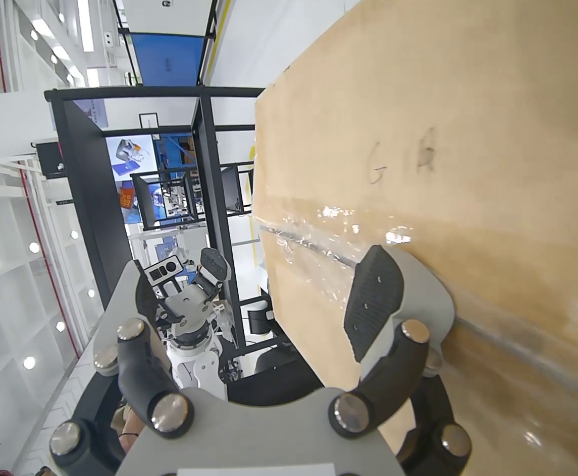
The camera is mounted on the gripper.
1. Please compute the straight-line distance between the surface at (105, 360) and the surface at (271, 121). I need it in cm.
Approximately 18.6 centimetres.
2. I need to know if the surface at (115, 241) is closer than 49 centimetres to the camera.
No
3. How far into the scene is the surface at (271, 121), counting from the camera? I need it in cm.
19.3 centimetres from the camera.
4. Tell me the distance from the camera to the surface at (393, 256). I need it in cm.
Close to 8.5 centimetres.
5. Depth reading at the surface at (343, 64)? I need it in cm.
Around 11.4 centimetres.
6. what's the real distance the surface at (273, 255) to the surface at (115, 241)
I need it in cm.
64.9 centimetres or so.
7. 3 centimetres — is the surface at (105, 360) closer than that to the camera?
No
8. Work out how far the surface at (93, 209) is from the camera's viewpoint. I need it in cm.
Maybe 56.5 centimetres.
